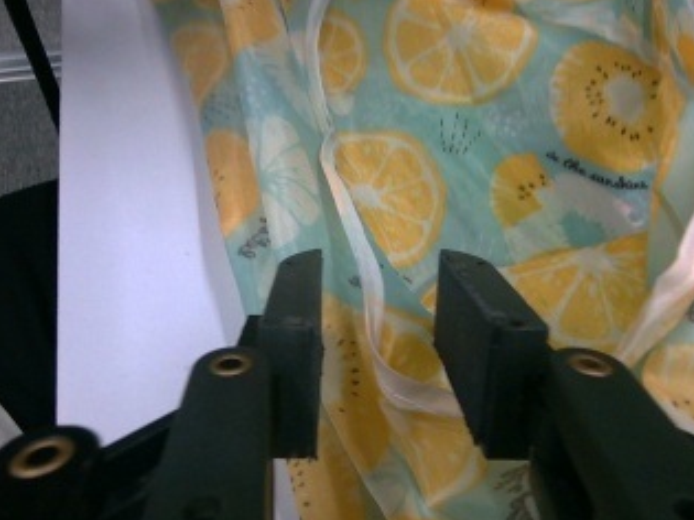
Comparing the surface at (364, 58) with the surface at (333, 291), the object at greater depth is the surface at (364, 58).
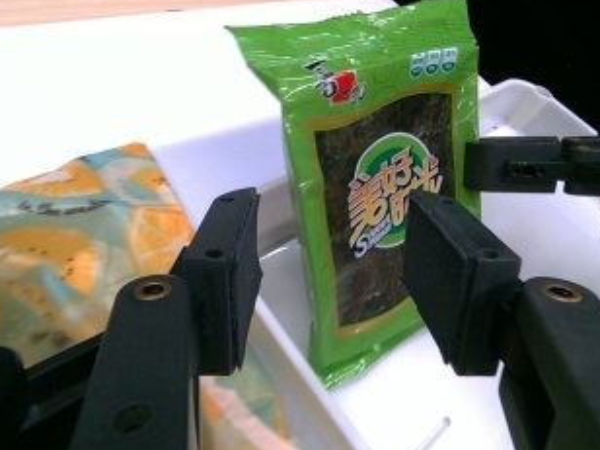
Comparing the surface at (542, 201) with the surface at (466, 92), the object at greater depth is the surface at (542, 201).
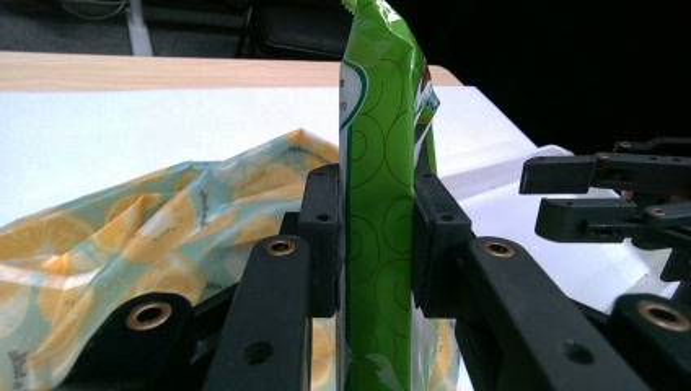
Comparing the surface at (225, 106) with the green snack packet @ (380, 202), the object at greater depth is the surface at (225, 106).
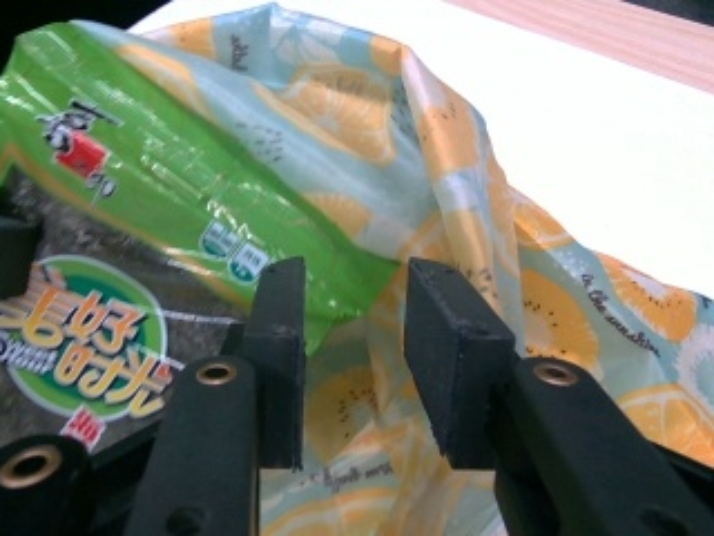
Comparing the surface at (692, 257) with the surface at (146, 244), the object at greater depth is the surface at (692, 257).
